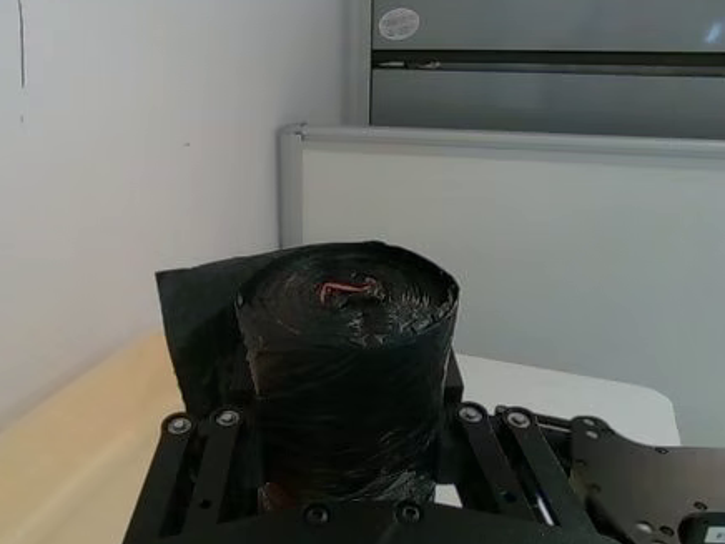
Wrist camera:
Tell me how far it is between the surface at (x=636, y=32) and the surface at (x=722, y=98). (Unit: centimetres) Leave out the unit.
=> 18.6
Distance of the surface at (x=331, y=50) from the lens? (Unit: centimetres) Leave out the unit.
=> 108.4
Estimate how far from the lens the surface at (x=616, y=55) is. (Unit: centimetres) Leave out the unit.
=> 115.9
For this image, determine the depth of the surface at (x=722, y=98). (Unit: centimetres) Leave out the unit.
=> 113.8
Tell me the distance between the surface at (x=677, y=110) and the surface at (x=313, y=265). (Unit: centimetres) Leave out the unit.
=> 118.0
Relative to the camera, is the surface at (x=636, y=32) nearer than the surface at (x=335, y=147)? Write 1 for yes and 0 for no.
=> 0
